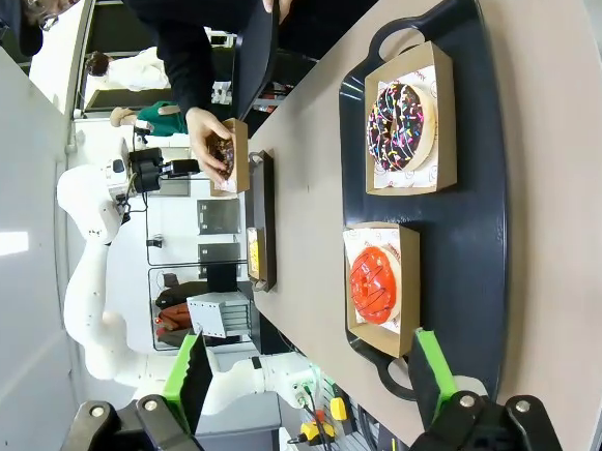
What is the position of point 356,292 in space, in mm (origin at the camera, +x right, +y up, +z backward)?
(71, -84, -467)

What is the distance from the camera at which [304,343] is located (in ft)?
2.60

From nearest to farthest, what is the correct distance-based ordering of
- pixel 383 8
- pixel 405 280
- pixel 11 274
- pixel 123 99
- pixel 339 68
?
pixel 405 280
pixel 383 8
pixel 339 68
pixel 11 274
pixel 123 99

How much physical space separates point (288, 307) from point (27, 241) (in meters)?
3.06

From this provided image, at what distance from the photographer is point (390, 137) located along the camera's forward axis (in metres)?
0.38

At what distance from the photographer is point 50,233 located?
3.35 m

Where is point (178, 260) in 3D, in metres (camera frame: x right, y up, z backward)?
(-1.442, -0.404, -4.274)

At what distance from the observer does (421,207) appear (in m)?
0.40

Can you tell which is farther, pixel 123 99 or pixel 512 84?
pixel 123 99

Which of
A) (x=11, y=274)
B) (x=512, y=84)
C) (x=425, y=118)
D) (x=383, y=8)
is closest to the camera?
(x=512, y=84)

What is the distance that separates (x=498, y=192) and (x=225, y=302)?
2.08 m

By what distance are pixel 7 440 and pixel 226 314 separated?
1.98 meters

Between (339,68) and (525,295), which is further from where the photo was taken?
(339,68)

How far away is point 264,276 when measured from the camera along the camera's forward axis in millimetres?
1023

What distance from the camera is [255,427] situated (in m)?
4.18

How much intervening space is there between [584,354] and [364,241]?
0.29 m

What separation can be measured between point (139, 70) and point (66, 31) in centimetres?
263.8

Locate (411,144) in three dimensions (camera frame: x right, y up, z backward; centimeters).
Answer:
(10.7, 7.9, -34.7)

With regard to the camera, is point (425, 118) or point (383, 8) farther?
point (383, 8)

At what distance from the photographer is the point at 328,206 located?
0.64 meters

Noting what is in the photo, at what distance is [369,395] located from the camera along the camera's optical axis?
0.52 metres

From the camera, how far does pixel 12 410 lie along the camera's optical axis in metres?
1.99

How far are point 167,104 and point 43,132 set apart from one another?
1.61 m
